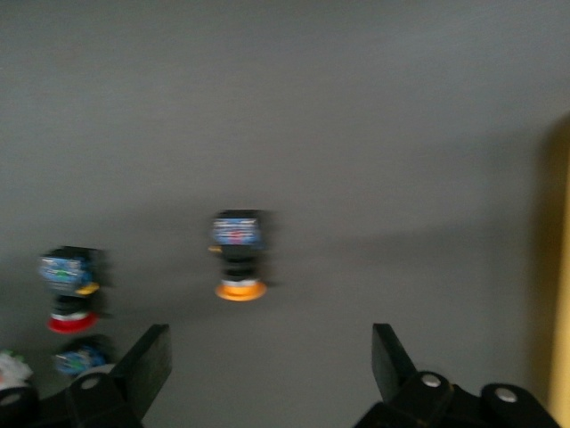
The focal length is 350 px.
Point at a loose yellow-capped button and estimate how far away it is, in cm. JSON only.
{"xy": [238, 254], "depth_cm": 30.3}
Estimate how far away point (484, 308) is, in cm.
33.3
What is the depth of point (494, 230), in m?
0.31
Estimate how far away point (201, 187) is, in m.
0.31
